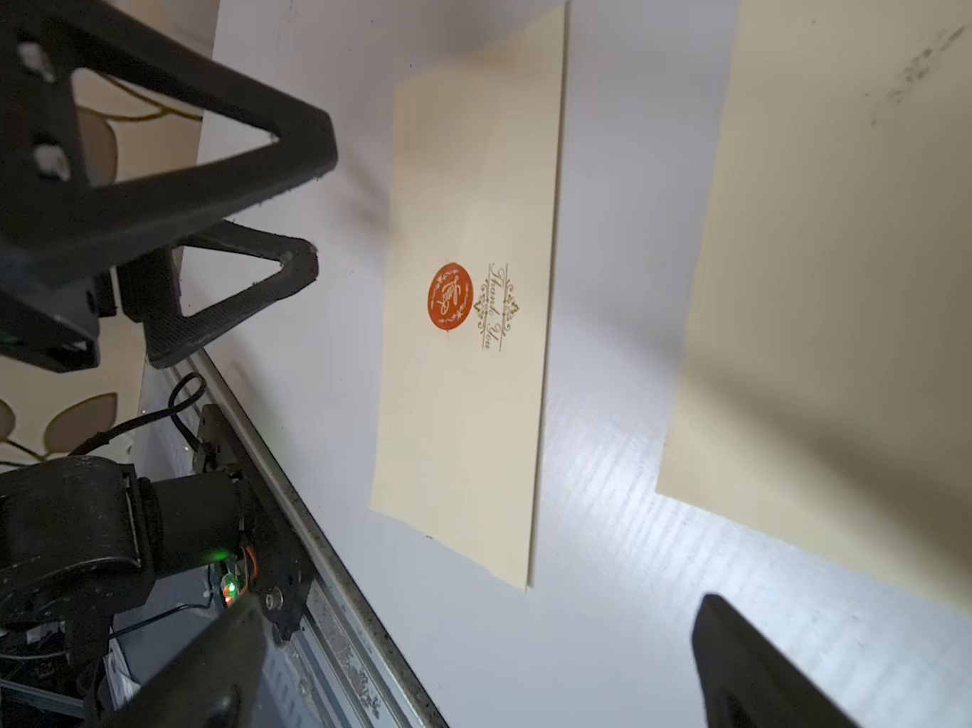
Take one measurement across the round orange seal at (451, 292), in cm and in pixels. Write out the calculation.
Actual size ≈ 3.0 cm
Endpoints: (441, 328), (459, 265)
Size in the image = √((459 - 441)² + (328 - 265)²) = 66 px
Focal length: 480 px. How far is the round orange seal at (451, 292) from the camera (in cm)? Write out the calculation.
Depth = focal length · actual size / size in the image = 480 · 3.0 / 66 = 21.8 cm
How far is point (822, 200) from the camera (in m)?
0.132
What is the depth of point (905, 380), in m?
0.121
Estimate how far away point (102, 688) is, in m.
0.613
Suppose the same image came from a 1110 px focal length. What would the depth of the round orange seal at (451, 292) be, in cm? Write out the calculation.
Depth = focal length · actual size / size in the image = 1110 · 3.0 / 66 = 50.5 cm
